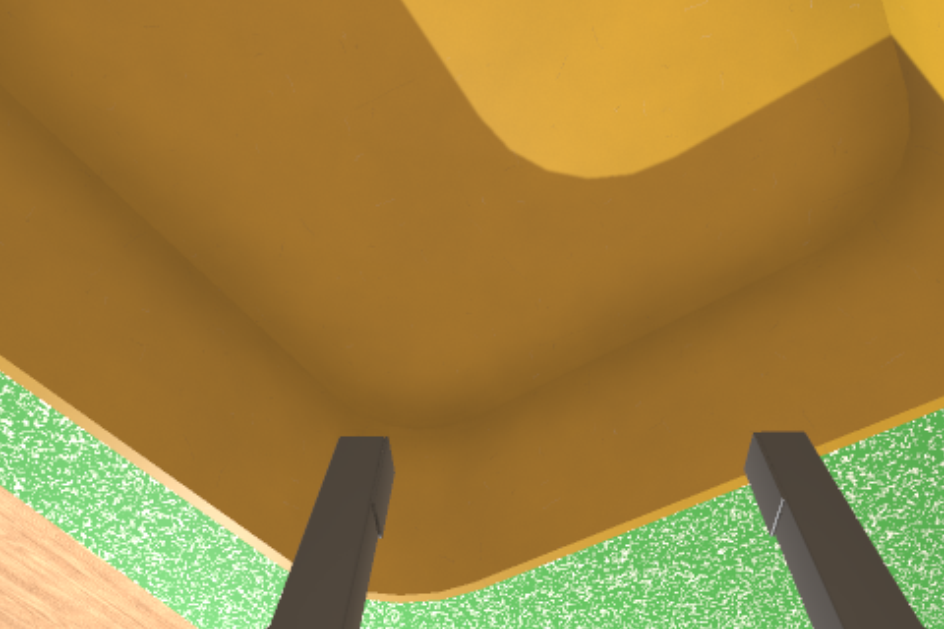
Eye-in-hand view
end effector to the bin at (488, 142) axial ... 13.3 centimetres
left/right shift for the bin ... 2.0 centimetres to the left
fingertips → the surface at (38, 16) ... 22.0 centimetres
